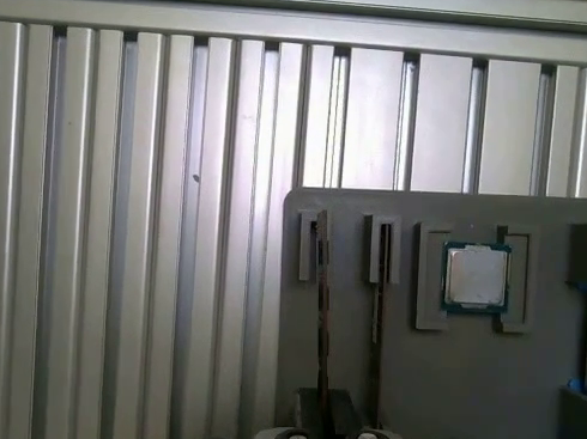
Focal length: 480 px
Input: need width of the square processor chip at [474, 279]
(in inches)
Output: I'd put it at 1.4 inches.
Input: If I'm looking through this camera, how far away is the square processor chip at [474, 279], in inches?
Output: That's 9.9 inches.
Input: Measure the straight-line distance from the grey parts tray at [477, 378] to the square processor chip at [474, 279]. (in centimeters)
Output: I get 5.9 centimeters.
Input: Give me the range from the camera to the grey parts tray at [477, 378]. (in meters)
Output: Estimated at 0.265 meters.
